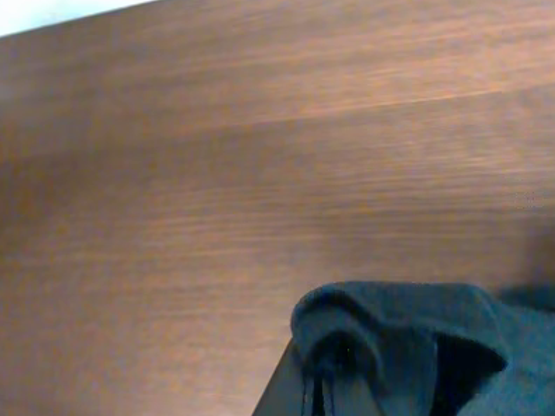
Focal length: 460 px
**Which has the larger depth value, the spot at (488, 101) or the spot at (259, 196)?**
The spot at (259, 196)

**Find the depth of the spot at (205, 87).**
Roughly 0.406 meters

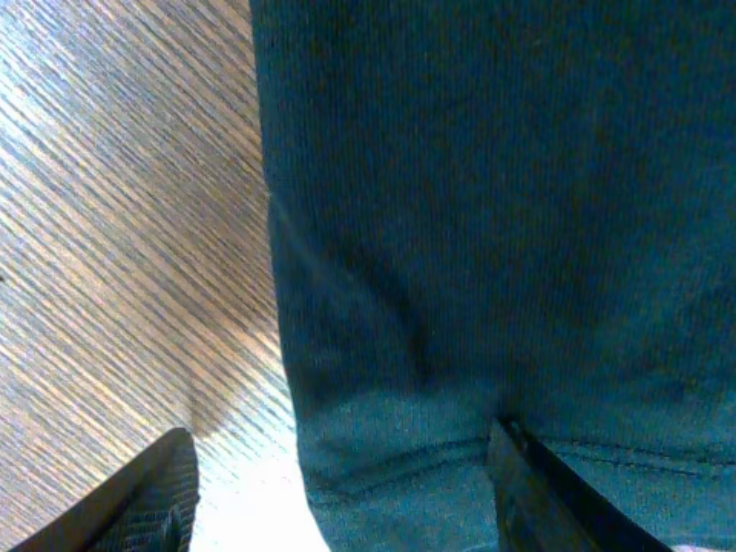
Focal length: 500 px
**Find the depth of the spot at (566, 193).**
Roughly 0.085 meters

